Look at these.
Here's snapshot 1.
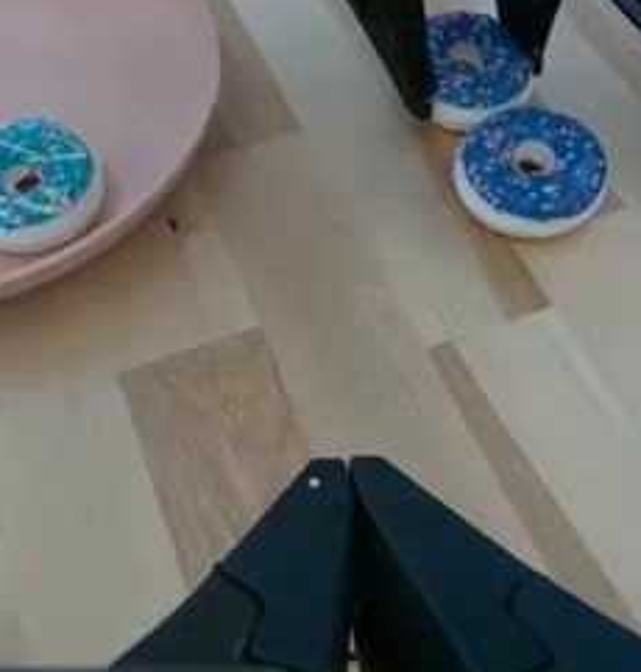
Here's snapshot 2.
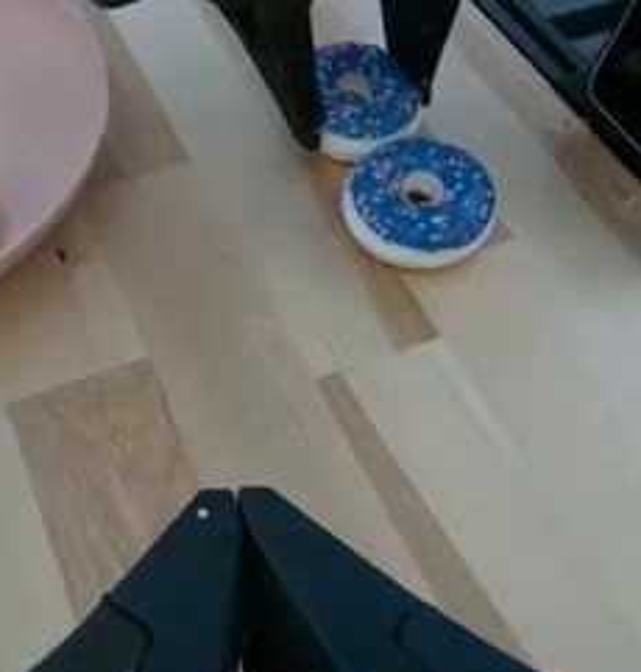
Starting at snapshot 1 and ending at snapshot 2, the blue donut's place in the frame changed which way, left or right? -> Left.
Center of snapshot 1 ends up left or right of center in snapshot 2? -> Left.
